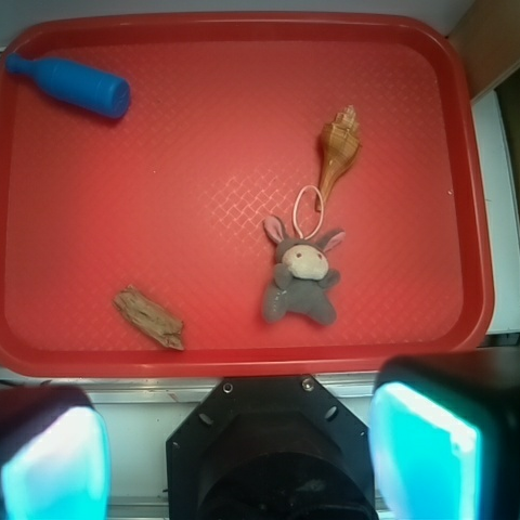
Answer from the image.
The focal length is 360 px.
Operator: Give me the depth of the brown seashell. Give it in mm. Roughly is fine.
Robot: ~272mm
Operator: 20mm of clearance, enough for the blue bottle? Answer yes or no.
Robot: no
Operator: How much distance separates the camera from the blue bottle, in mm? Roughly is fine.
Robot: ~273mm
